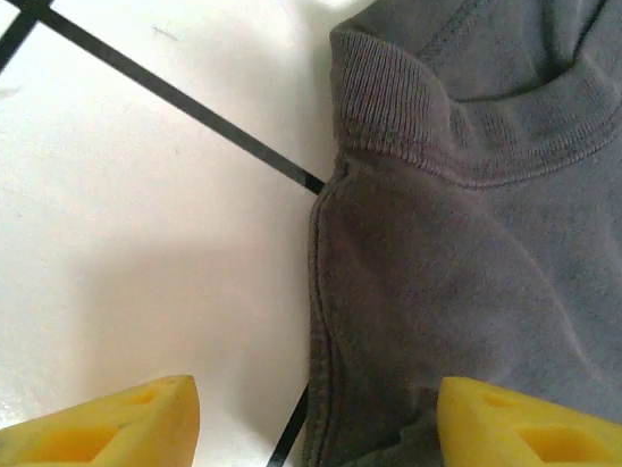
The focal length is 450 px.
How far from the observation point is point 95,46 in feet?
0.334

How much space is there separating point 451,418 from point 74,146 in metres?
0.098

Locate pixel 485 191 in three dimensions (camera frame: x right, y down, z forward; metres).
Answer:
(0.051, -0.012, 0.132)

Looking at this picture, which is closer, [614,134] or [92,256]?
[92,256]

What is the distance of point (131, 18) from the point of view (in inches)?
4.11

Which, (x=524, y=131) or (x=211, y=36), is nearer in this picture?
(x=211, y=36)

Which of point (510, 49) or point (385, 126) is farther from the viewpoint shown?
point (510, 49)

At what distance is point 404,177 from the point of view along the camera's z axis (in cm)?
11.5

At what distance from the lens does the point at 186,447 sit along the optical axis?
87 mm

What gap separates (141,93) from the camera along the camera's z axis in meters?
0.104

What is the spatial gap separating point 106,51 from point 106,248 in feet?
0.148

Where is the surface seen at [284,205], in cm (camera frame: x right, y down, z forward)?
(-0.7, -0.7, 11.4)

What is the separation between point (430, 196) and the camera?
0.117 meters

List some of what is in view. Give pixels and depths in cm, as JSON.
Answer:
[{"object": "ribbed collar", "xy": [518, 118], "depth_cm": 13.7}]

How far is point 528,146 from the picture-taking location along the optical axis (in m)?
0.138

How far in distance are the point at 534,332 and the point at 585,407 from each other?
34mm

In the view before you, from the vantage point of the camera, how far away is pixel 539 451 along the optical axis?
7.2 centimetres

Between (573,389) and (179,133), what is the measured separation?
13.6 cm
